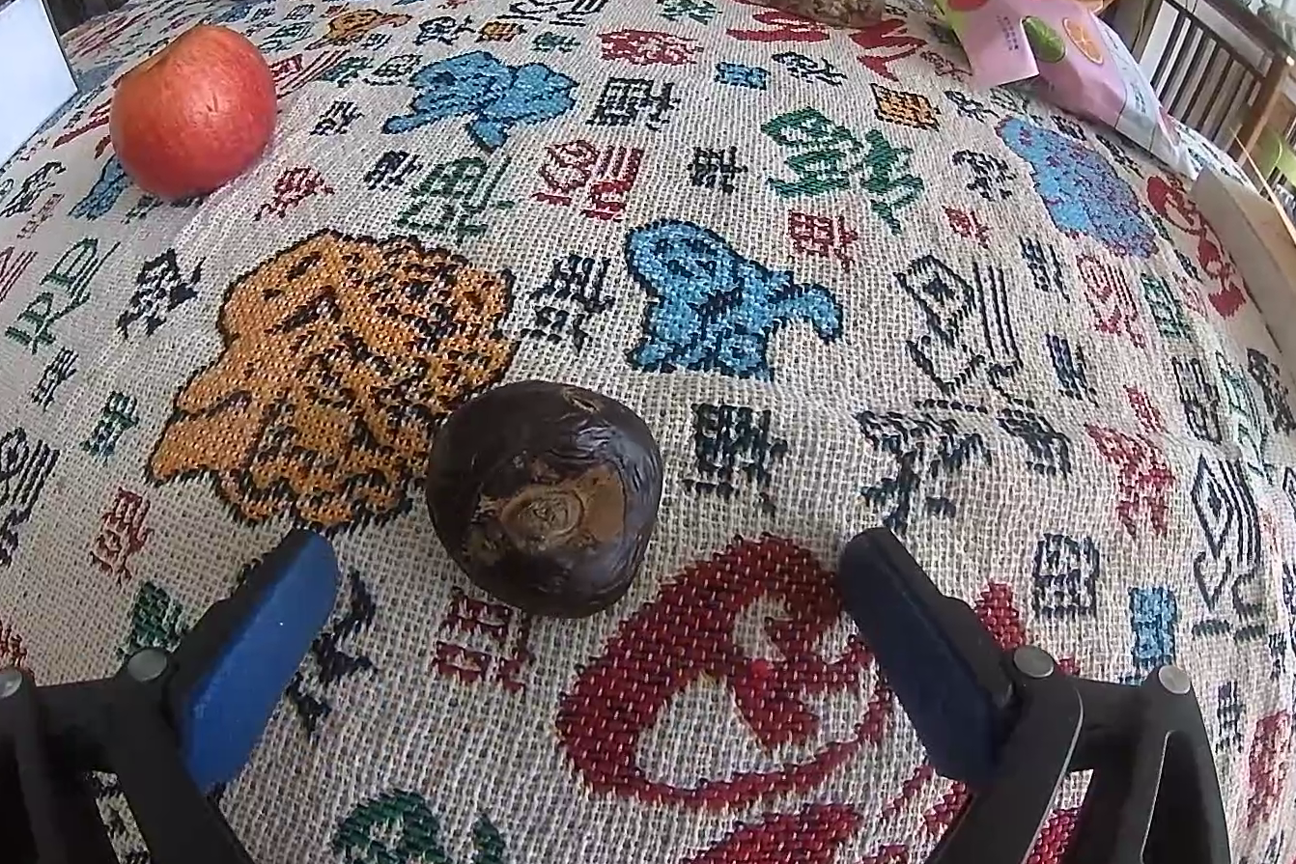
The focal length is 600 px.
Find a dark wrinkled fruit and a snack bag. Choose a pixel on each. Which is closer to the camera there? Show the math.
Dark wrinkled fruit: at (542, 477), depth: about 9.3 cm
Snack bag: at (1014, 28), depth: about 20.5 cm
Depths: 9.3 < 20.5
Closer: dark wrinkled fruit
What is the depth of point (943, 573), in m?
0.103
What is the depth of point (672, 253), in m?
0.157
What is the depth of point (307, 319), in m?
0.144
